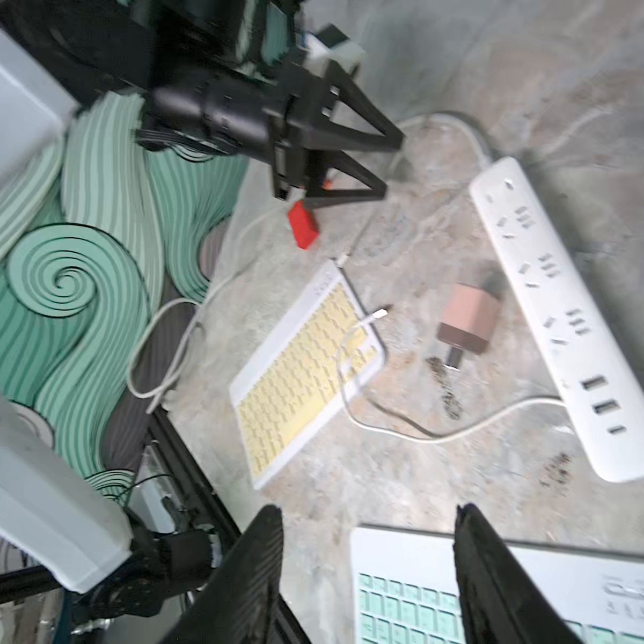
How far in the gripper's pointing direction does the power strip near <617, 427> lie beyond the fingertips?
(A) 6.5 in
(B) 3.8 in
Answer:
B
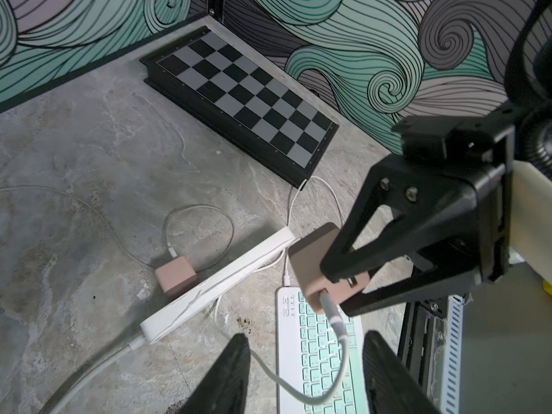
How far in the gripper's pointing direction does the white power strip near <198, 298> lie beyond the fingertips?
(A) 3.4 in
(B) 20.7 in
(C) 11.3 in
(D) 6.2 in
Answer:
D
